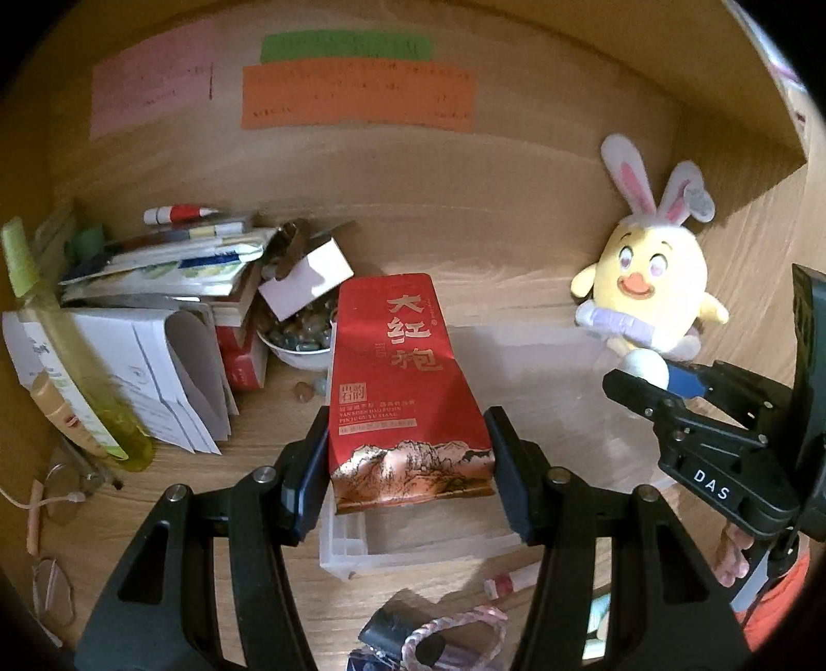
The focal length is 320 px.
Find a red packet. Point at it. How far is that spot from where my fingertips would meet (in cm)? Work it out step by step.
Where the fingertips would meet: at (411, 415), depth ~ 13.1 cm
Red packet: at (408, 434), depth ~ 9.6 cm
Forward = object depth - fingertip depth = 9.6 - 13.1 = -3.5 cm
Right of the fingertips ~ -0.1 cm
Down from the fingertips ~ -0.3 cm
Straight-line distance = sqrt(forward**2 + right**2 + down**2) = sqrt((-3.5)**2 + (-0.1)**2 + (-0.3)**2) = 3.5 cm
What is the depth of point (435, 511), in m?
0.198
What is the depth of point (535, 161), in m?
0.281
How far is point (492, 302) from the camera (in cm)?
38.8
